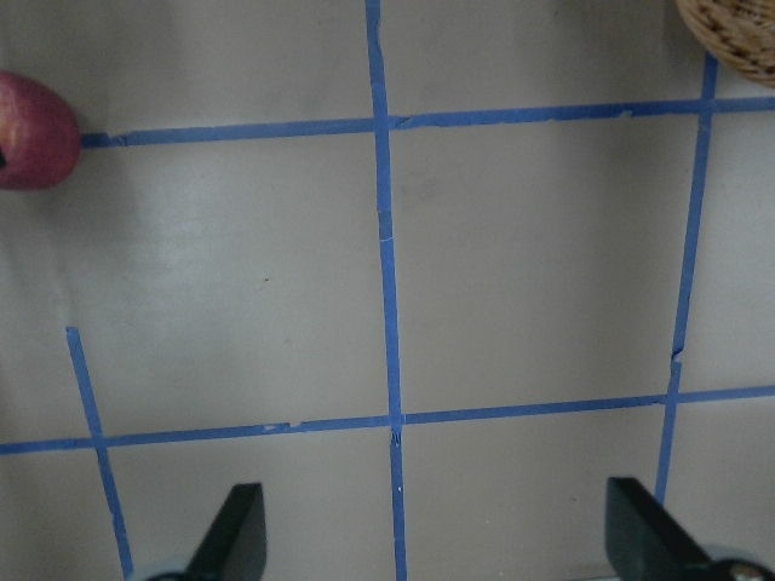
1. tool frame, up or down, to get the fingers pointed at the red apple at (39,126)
up
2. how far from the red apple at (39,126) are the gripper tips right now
12.6 inches
